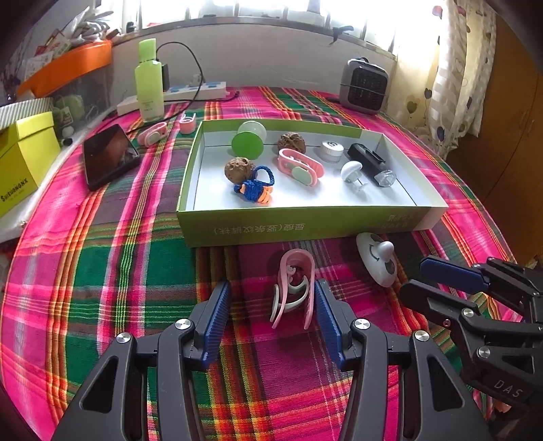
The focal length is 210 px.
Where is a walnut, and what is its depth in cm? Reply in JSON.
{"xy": [291, 140], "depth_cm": 20.5}
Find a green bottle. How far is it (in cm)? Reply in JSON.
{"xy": [148, 74], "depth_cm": 22.0}
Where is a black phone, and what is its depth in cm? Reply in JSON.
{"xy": [110, 153], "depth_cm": 19.8}
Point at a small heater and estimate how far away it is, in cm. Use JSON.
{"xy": [362, 89], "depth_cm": 37.1}
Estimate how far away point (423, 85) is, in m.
0.461
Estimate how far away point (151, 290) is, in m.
0.119
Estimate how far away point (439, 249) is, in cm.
16.6
